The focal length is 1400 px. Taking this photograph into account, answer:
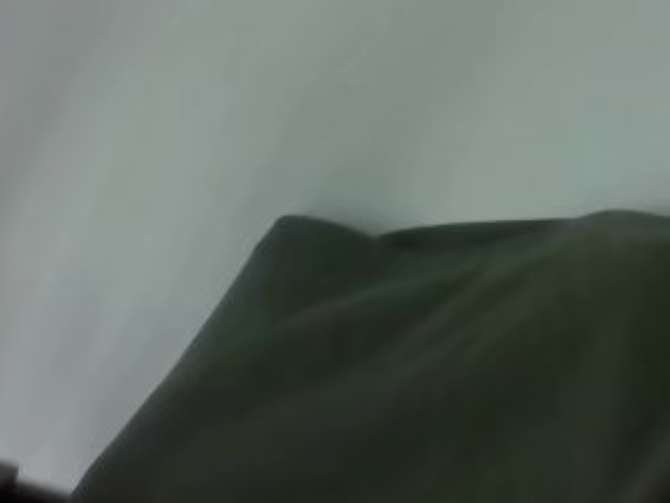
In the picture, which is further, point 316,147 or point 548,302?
point 316,147

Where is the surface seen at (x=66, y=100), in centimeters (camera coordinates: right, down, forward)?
(-14.0, -7.9, 73.7)

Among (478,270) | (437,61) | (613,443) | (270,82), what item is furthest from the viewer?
(270,82)

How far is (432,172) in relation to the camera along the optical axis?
49.0 cm

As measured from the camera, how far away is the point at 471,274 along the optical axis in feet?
1.464

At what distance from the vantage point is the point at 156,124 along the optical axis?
0.656 m

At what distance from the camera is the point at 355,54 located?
0.558 meters

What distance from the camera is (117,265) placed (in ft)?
2.080

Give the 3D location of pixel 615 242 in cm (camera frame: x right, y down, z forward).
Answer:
(8.2, -0.3, 40.7)

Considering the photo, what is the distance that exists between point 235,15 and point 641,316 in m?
0.312

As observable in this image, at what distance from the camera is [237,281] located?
1.732 ft

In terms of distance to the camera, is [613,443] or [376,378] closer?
[613,443]

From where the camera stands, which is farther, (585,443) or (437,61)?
(437,61)

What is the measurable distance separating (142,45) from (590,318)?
0.362 meters

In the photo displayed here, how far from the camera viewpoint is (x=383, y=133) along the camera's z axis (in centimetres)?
52.4

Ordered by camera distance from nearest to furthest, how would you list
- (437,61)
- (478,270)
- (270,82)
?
(478,270), (437,61), (270,82)

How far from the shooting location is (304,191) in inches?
21.62

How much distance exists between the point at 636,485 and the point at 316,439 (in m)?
0.124

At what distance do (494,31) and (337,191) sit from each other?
86 millimetres

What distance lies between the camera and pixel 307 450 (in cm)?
45.5

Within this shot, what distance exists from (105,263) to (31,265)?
69 millimetres

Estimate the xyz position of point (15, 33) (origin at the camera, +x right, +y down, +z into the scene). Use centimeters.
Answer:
(-18.4, -12.6, 81.9)

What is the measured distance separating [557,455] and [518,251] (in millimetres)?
76
